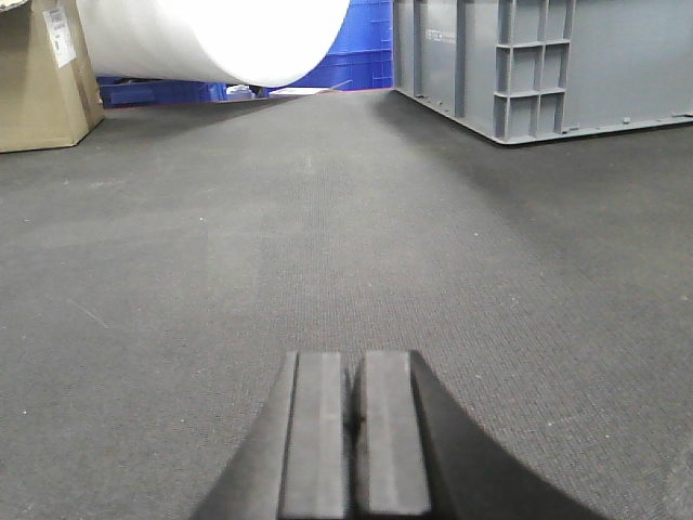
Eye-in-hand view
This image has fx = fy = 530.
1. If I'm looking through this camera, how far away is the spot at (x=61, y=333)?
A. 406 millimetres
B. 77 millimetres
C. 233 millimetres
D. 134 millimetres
A
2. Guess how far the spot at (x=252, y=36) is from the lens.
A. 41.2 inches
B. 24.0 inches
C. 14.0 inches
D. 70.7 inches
A
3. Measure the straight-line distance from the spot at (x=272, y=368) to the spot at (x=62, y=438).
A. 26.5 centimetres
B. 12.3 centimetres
B
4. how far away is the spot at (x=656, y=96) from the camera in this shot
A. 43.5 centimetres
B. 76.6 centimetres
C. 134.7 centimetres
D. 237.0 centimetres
B
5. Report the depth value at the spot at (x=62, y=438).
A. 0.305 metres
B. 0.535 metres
A
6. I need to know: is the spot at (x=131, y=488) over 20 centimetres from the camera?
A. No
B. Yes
B
